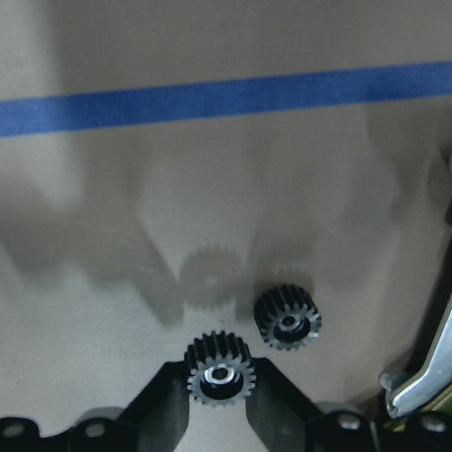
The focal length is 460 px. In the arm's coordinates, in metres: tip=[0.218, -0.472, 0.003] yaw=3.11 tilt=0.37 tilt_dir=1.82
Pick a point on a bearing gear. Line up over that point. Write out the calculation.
Bearing gear: at (222, 377)
Where the gripper would land: (215, 381)
Gap right in the picture ~ 0.001 m
Gap up in the picture ~ 0.014 m
Picture right, in the arm's axes = (cos(yaw), sin(yaw)) = (cos(3.11), sin(3.11)) = (-1.000, 0.032)
Picture up, in the arm's axes = (-sin(yaw), cos(yaw)) = (-0.032, -1.000)
Move = gap right * picture right + gap up * picture up = 0.001 * (-1.000, 0.032) + 0.014 * (-0.032, -1.000) = (-0.001, -0.014) m
Goal = tip + move = (0.218, -0.472) + (-0.001, -0.014) = (0.217, -0.486) m
Length of the move = sqrt((-0.001)**2 + (-0.014)**2) = 0.014 m
Lined up before the move (within 0.02 m)? 0.014 < 0.02, so yes
